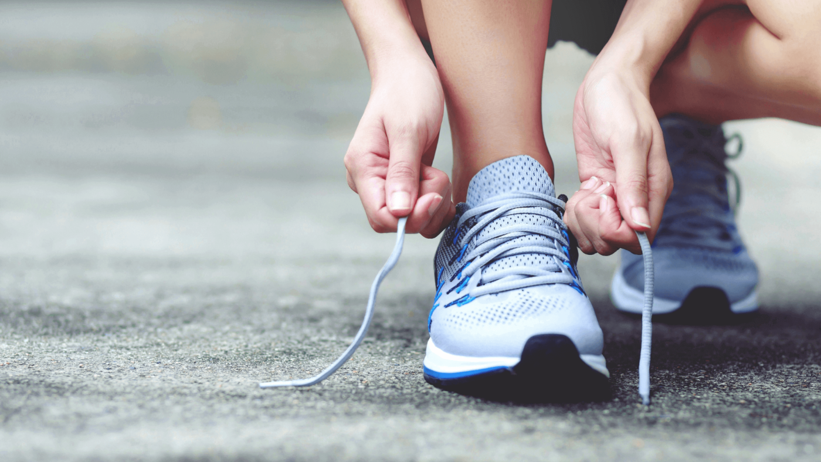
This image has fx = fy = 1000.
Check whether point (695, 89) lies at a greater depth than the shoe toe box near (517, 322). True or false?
true

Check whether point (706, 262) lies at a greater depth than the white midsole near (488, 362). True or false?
true

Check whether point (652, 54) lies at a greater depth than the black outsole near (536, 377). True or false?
true

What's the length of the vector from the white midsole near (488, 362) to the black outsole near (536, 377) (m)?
0.030 meters

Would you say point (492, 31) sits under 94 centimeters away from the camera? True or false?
true

